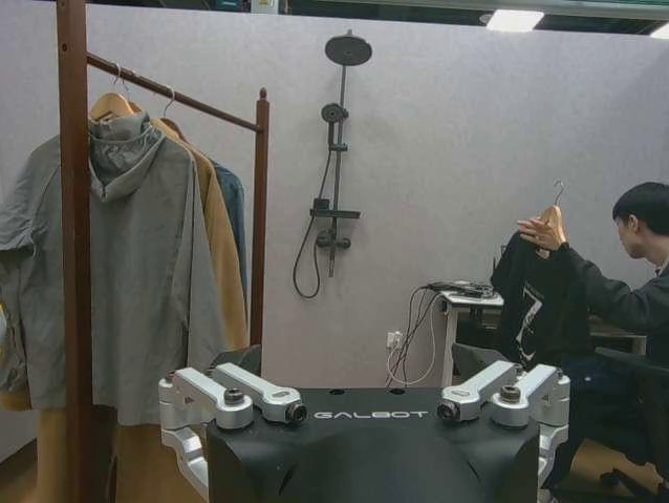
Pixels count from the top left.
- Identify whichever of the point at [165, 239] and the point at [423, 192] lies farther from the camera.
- The point at [423, 192]
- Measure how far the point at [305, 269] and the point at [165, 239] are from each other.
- 1.54 m
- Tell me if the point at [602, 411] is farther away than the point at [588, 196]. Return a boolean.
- False
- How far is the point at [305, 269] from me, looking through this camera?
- 2.43 m
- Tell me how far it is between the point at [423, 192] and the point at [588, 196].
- 0.96 m
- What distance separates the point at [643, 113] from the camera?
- 2.31 m
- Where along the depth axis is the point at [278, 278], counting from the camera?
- 2.44 m
